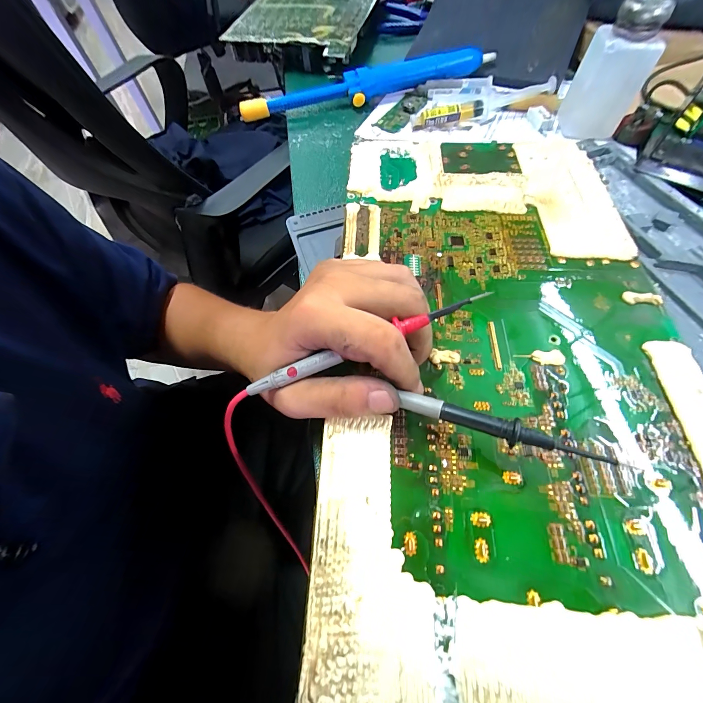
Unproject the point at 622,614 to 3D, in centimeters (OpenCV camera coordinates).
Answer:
(10.9, 10.6, 12.6)

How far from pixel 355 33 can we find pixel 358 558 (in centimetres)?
65.0

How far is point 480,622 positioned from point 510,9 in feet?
2.49

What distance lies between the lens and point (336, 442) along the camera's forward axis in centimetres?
16.1

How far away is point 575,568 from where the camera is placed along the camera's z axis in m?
0.14

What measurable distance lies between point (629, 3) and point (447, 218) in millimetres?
272

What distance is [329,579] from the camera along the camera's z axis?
13.3cm

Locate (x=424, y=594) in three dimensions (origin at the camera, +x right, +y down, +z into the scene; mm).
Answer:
(31, 102, 131)

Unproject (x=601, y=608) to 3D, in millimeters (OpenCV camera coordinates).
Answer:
(102, 105, 128)

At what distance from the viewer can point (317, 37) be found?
1.473ft

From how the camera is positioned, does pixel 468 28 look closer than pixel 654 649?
No

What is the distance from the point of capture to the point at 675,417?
0.543 ft

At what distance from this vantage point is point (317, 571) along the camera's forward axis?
135mm

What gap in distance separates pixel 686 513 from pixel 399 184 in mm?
271

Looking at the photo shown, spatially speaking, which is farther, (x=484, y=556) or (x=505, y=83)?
(x=505, y=83)

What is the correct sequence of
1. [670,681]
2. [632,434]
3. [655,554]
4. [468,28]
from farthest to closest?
[468,28] → [632,434] → [655,554] → [670,681]

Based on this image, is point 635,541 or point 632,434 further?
point 632,434

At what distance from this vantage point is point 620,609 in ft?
0.42

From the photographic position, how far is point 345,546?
13.9 centimetres

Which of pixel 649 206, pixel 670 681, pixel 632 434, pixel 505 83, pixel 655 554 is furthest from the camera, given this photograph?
pixel 505 83

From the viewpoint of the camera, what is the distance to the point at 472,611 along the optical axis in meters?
0.13

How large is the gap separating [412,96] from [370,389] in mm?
443

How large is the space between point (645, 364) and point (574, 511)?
0.10m
